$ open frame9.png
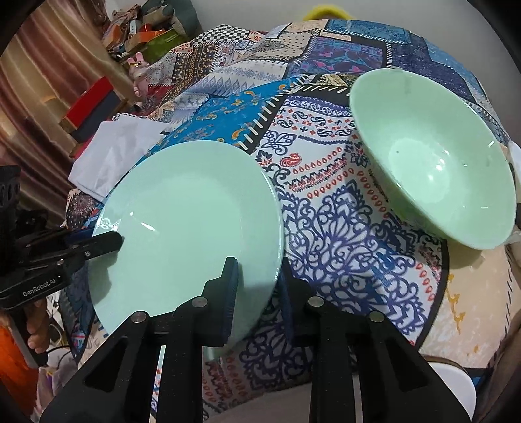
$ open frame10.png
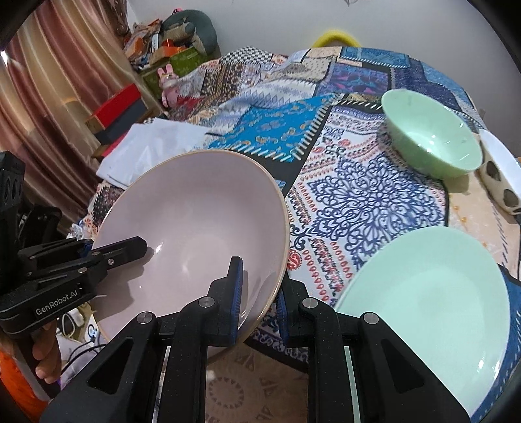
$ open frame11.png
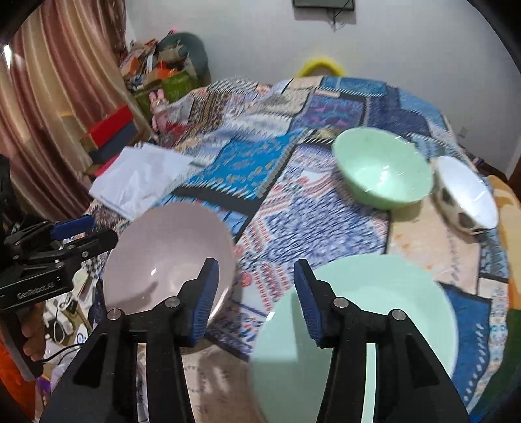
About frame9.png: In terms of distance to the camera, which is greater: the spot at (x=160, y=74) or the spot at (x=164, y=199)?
the spot at (x=160, y=74)
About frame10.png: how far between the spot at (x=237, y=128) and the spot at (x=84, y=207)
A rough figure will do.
1485 millimeters
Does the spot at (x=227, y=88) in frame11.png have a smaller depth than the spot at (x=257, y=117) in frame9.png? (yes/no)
no
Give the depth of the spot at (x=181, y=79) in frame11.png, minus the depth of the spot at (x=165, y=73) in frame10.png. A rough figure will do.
463 millimeters
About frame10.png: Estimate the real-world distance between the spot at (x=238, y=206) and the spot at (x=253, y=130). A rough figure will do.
162 millimeters
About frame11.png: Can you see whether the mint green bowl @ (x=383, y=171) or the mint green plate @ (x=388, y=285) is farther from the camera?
the mint green bowl
